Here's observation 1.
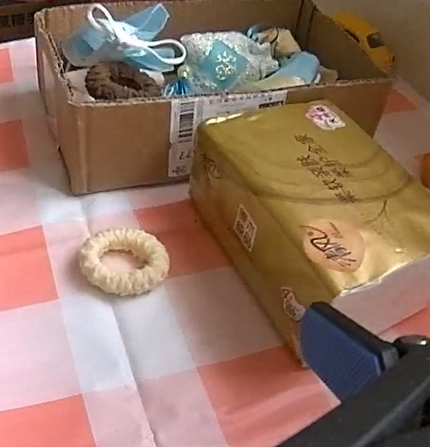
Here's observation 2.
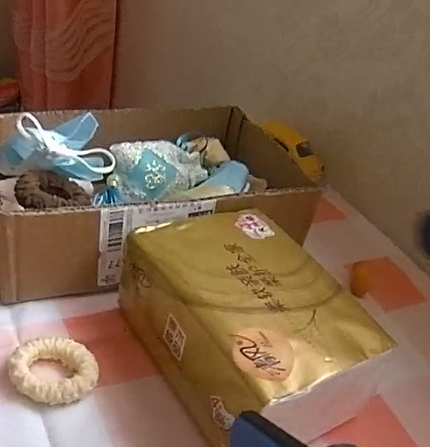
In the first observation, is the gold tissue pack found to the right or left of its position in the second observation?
right

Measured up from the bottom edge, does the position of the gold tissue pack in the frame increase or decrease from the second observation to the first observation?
increase

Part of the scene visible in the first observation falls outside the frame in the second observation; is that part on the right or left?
left

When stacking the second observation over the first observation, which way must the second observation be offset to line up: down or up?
up

